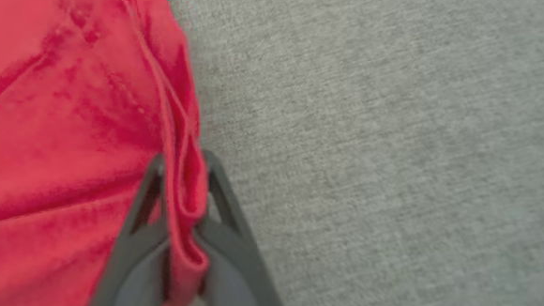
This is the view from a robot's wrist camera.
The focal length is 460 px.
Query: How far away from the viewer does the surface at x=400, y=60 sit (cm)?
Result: The camera is 15cm from the surface at x=400, y=60.
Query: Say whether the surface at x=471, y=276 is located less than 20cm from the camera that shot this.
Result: Yes.
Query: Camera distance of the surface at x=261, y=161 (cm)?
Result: Somewhere near 13cm.
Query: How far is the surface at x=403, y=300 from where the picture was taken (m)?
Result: Approximately 0.12m.
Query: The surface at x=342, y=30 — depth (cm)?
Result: The surface at x=342, y=30 sits about 15cm away.
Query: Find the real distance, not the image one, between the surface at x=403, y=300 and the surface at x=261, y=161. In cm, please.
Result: Around 5cm.
